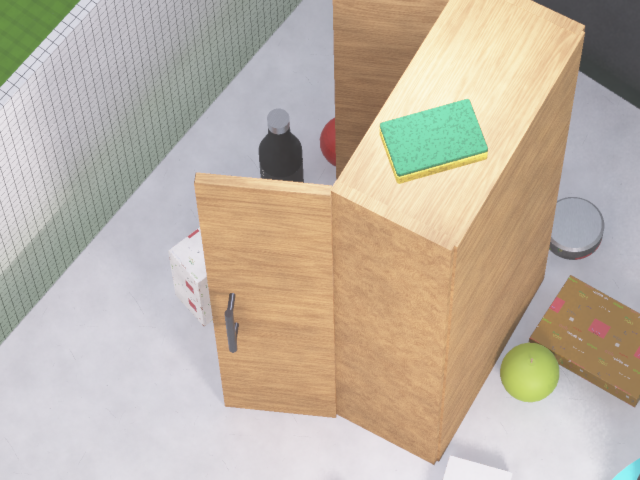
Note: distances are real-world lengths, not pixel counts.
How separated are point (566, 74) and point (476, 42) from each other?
11.2 cm

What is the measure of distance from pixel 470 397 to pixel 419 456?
0.346ft

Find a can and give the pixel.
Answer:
(576, 228)

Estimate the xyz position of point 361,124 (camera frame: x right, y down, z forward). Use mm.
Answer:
(54, -150, 3169)

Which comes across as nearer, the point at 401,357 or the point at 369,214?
the point at 369,214

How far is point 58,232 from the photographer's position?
11.575ft

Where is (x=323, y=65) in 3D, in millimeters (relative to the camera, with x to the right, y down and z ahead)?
(5, -254, 3539)

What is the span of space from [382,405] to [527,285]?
0.873ft

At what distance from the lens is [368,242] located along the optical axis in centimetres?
275.6

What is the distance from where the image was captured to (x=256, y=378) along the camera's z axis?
126.18 inches

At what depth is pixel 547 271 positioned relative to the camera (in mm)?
3394

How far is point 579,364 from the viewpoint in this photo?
3.299 m

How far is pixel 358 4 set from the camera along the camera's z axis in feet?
9.495

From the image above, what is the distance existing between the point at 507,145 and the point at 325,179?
77.7cm

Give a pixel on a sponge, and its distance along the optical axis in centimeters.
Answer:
(433, 141), 268.6 centimeters

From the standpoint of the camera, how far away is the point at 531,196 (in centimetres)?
296.0

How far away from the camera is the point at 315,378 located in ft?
10.435

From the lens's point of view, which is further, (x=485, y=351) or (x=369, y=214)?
(x=485, y=351)

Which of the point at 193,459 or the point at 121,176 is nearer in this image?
the point at 193,459
